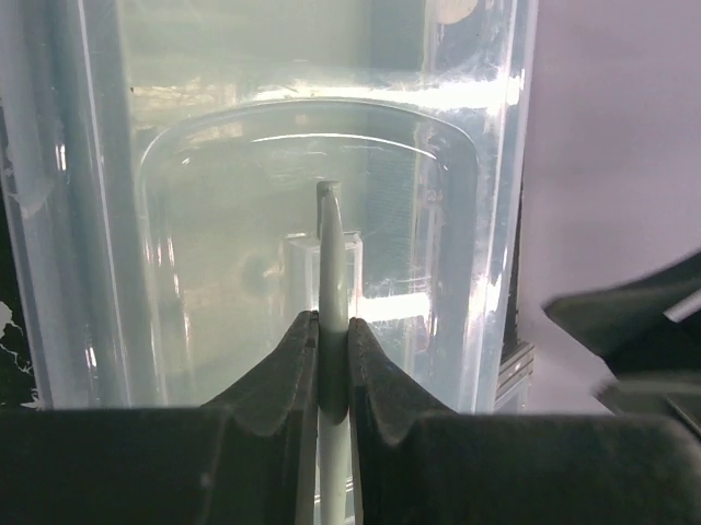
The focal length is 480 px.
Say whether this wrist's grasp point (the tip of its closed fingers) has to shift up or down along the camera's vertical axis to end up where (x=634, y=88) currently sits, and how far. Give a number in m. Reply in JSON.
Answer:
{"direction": "up", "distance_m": 0.267}

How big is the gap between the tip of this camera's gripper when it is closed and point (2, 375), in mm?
296

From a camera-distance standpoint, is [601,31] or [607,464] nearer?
[607,464]

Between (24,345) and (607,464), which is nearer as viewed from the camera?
(607,464)

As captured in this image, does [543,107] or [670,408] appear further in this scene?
[543,107]

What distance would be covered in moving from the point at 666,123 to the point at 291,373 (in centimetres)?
75.8

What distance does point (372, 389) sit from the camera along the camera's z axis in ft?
0.279

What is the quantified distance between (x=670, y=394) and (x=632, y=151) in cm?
57.4

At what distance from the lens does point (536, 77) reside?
0.763 metres

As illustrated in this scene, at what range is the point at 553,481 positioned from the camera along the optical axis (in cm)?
3.0

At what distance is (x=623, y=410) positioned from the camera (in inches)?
9.61

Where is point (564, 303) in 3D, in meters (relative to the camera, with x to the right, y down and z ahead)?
(0.133, 0.026, 0.296)

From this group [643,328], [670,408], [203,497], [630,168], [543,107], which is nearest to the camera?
[203,497]

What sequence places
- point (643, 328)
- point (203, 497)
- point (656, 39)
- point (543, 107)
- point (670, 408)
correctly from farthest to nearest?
point (543, 107) > point (656, 39) > point (643, 328) > point (670, 408) > point (203, 497)

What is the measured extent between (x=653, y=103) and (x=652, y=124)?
28mm

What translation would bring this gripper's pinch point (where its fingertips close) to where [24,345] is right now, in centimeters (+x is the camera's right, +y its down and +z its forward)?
(-22.4, 3.9, 17.6)

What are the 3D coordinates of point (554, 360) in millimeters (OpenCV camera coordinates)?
(391, 188, 910)

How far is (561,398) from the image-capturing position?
92.7cm

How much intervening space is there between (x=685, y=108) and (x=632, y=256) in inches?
8.81

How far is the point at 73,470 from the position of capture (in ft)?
0.099

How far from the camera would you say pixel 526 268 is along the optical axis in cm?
88.4

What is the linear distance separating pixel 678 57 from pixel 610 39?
92mm

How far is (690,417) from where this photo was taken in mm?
248

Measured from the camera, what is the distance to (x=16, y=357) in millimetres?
323

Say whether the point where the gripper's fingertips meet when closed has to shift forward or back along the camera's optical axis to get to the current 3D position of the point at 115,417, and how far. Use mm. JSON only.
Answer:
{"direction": "back", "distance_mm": 116}

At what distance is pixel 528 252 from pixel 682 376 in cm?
65.1

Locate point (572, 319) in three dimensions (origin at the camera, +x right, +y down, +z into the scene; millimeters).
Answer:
(141, 37, 302)
